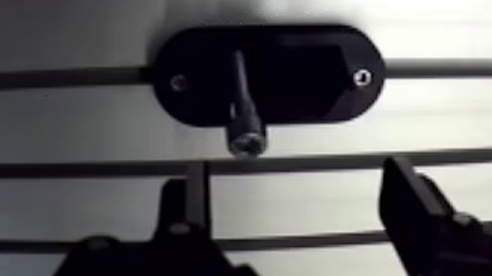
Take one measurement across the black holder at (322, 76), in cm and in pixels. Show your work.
True size: about 10.3 cm
Edge pixels: (155, 92), (382, 86)
Size in the image = sqrt((382 - 155)^2 + (92 - 86)^2) = 227 px
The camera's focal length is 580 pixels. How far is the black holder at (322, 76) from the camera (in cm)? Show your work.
Distance = focal length * true size / size in the image = 580 * 10.3 / 227 = 26.3 cm
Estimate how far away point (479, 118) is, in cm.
27.3
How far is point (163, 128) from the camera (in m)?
0.276
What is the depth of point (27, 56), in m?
0.259
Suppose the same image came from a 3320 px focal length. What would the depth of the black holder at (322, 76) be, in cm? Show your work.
Distance = focal length * true size / size in the image = 3320 * 10.3 / 227 = 150.6 cm
